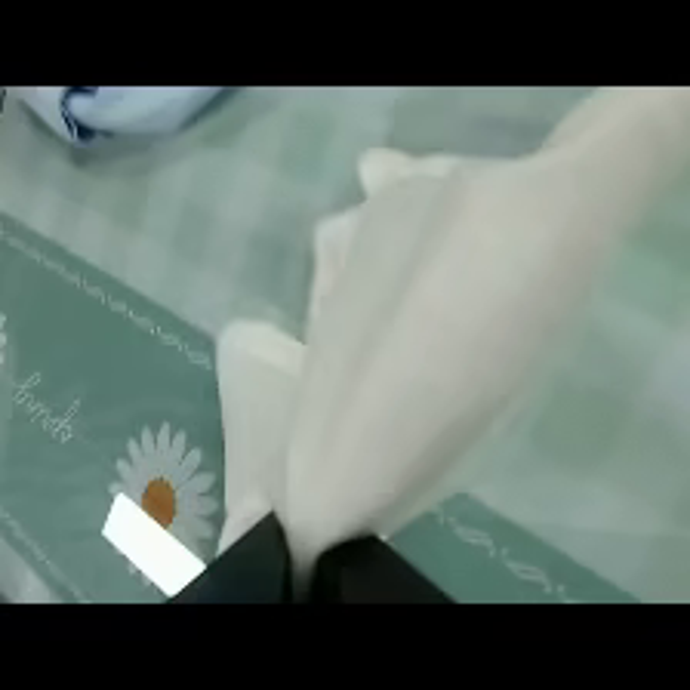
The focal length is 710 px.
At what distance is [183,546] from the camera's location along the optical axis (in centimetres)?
53.4

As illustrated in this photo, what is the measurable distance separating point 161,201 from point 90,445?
0.702 feet

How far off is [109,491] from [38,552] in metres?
0.118

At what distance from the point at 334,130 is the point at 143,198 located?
7.50 inches

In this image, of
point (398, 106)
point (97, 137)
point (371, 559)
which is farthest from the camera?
point (97, 137)

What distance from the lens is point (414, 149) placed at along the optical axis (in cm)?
41.0

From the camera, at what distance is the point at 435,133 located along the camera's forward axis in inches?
15.72

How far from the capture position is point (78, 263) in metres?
0.616

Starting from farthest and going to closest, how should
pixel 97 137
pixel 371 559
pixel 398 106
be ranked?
pixel 97 137
pixel 398 106
pixel 371 559

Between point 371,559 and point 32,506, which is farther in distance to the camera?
point 32,506

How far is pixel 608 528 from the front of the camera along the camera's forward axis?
1.136 feet

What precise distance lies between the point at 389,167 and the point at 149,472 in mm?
297

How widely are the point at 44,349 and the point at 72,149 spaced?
181 millimetres

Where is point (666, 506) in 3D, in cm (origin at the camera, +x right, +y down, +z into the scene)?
(17.2, 5.8, 33.2)

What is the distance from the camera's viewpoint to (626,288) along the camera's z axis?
338 millimetres

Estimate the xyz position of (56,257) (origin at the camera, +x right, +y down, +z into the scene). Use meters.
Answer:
(-0.219, -0.114, 0.636)

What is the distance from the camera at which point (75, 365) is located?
0.622m

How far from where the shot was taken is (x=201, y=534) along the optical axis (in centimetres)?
52.1

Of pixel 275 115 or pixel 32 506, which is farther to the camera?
pixel 32 506

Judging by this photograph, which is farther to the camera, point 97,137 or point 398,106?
point 97,137

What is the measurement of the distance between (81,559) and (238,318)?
26.6 centimetres

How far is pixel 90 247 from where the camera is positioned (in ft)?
1.987

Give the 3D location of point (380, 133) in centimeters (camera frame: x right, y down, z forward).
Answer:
(4.8, -15.0, 42.3)
